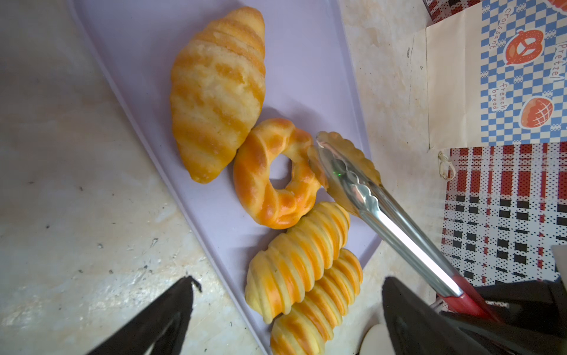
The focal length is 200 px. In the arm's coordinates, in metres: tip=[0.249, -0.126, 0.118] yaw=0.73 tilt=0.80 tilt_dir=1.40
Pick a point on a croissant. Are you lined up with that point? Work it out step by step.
Croissant: pixel (217, 95)
Spot straight below the gripper: (209, 236)
Error right in the picture ≈ -0.009 m (measured in the arm's xy plane; from this camera angle, the point appears right of the landing spot)
Error up in the picture ≈ 0.102 m
Picture right, in the arm's axes = (cos(yaw), sin(yaw)) = (cos(0.73), sin(0.73)) = (0.745, 0.667)
Picture up, in the arm's axes = (-sin(yaw), cos(yaw)) = (-0.667, 0.745)
Move = error right · picture right + error up · picture up = -0.009 · (0.745, 0.667) + 0.102 · (-0.667, 0.745) = (-0.075, 0.070) m
New position = tip + move = (0.249, -0.126) + (-0.075, 0.070) = (0.174, -0.056) m
Length of the move = √((-0.075)² + 0.070²) = 0.103 m
Lined up (within 0.02 m)? 0.103 ≥ 0.02, so no
